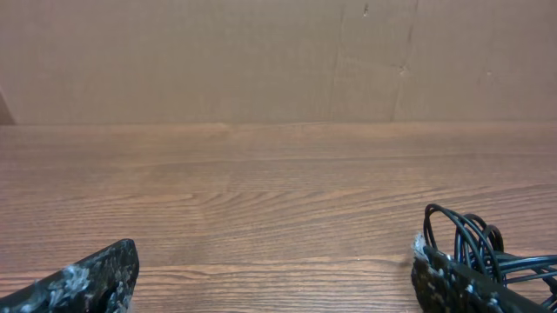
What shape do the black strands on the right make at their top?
Curved loops

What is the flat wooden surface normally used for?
It is normally used for putting things on.

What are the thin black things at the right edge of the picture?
Cables or cords

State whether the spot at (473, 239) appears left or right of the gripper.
right

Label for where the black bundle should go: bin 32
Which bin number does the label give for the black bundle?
Bin 32

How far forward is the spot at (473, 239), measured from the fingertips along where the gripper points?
0.105 m

